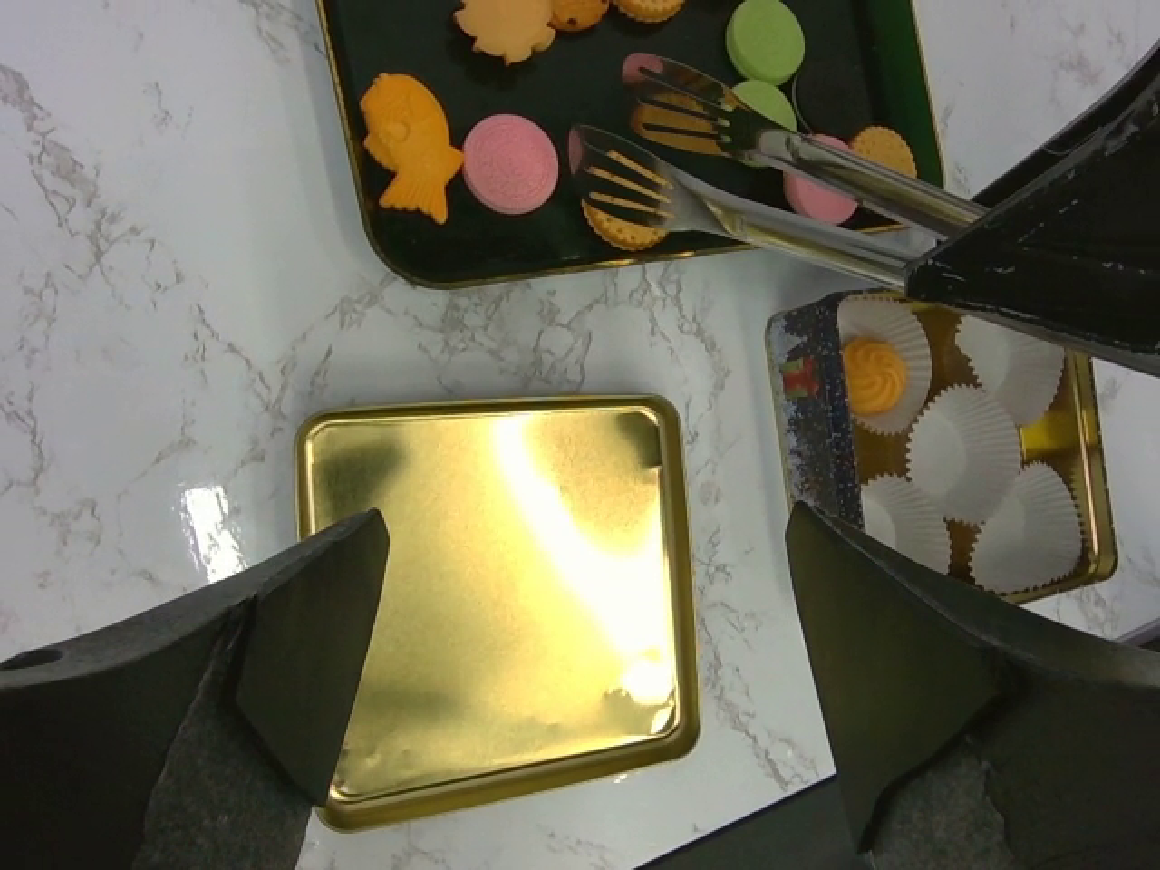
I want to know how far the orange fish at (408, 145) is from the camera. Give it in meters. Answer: approximately 0.299 meters
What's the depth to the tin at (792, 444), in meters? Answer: approximately 0.366 meters
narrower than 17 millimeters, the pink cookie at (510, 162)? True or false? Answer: false
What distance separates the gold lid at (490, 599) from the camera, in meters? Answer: approximately 0.321 meters
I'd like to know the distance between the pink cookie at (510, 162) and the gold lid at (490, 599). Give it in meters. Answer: approximately 0.198 meters
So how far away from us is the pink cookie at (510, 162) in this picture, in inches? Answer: approximately 12.6 inches
